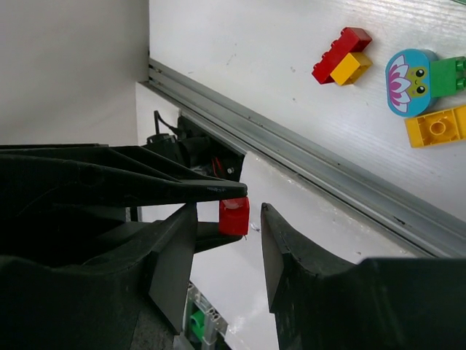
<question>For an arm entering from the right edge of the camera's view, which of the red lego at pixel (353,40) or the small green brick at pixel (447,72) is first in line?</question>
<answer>the small green brick</answer>
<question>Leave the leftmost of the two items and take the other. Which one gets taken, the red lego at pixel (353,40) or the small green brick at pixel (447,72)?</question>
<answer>the small green brick</answer>
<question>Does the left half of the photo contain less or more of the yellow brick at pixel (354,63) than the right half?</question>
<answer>less</answer>
